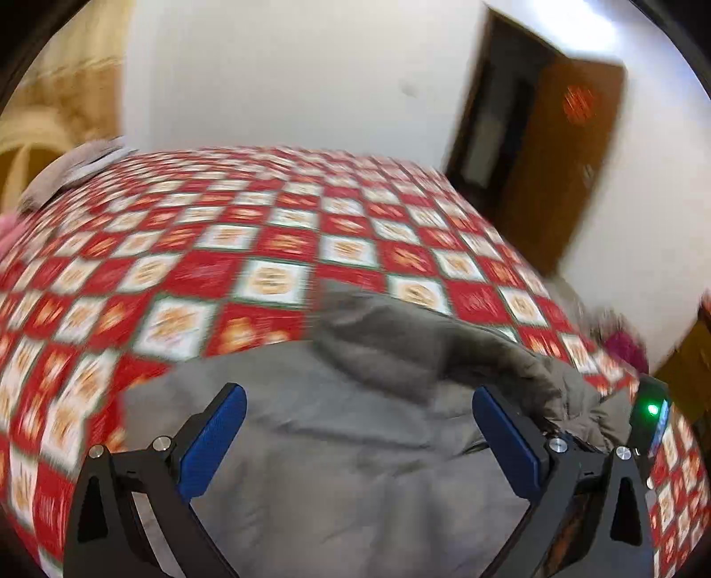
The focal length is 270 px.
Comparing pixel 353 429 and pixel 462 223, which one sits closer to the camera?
pixel 353 429

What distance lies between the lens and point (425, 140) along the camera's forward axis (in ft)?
5.428

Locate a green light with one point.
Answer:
[652, 409]

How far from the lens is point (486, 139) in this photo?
274.8cm

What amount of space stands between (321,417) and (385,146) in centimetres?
192.2

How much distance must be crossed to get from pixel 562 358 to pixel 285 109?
1.931 m

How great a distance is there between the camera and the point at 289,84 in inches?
51.29

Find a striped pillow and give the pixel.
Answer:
(75,161)

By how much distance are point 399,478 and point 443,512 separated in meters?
0.041

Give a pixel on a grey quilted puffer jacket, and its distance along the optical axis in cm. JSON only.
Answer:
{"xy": [356, 445], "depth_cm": 17.0}

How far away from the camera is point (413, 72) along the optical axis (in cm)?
129.9

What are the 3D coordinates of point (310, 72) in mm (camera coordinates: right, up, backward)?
(-307, 1499, -1260)

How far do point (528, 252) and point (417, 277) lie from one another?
2042mm

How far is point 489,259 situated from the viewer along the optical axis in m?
0.461

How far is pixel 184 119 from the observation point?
1314 millimetres

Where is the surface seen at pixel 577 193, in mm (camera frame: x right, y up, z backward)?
(1501, 765, -1306)

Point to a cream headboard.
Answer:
(27, 156)

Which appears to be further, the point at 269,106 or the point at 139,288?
the point at 269,106

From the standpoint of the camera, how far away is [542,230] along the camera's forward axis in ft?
5.627

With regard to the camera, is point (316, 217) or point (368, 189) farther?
point (368, 189)

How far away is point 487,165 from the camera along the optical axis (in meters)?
2.982
